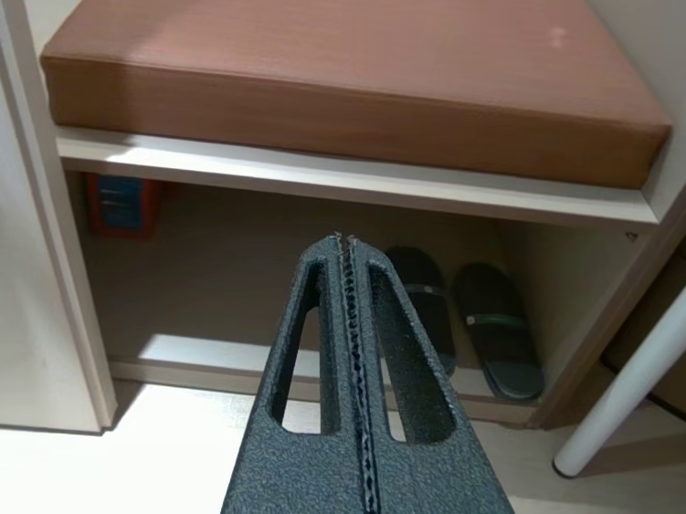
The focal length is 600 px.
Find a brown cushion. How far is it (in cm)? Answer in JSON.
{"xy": [389, 59], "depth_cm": 67.5}
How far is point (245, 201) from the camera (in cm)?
118.4
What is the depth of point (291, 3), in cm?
76.3
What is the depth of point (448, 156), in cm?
68.0
